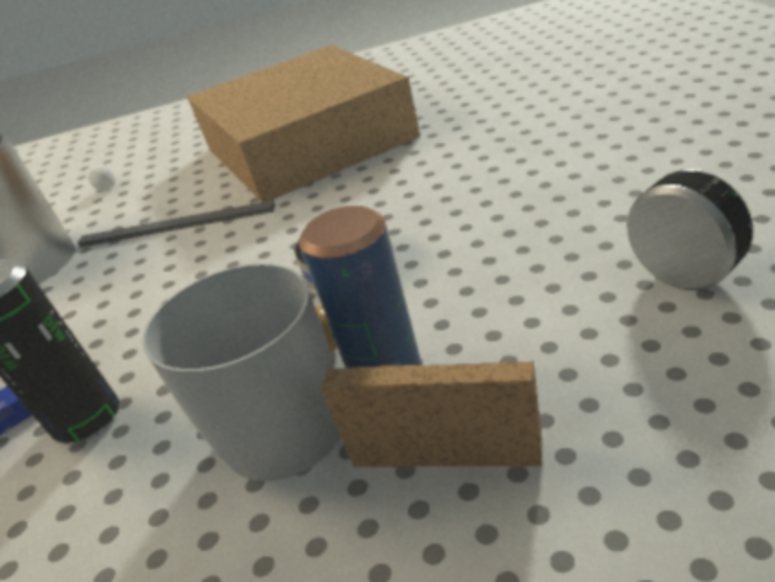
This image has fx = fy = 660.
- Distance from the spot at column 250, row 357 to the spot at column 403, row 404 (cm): 8.8
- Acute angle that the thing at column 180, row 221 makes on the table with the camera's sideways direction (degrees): 1
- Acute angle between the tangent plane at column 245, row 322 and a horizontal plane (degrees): 88
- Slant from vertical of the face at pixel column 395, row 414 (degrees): 0
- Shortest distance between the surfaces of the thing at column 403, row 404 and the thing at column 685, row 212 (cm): 17.8
